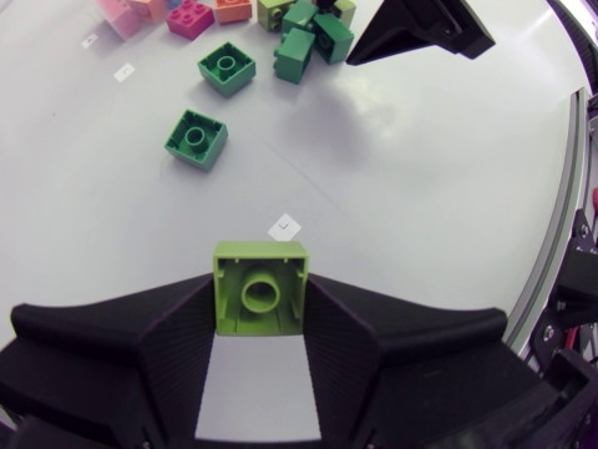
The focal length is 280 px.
Q: What distance separates pixel x=60, y=248 from the camera? (in centimetres) Digits only.
A: 17
Q: Is pixel x=45, y=296 in excess of 30 cm from the lens? Answer yes or no.
A: No.
Q: Distance of pixel x=262, y=388 from the lens? (in centimetres) Digits only.
A: 18
Q: Checking: how far is pixel x=261, y=206 from my camera right now? (in centimetres) Digits only.
A: 19
Q: Looking at this photo, what's the depth of pixel x=45, y=231? (in centimetres) Digits only.
A: 17
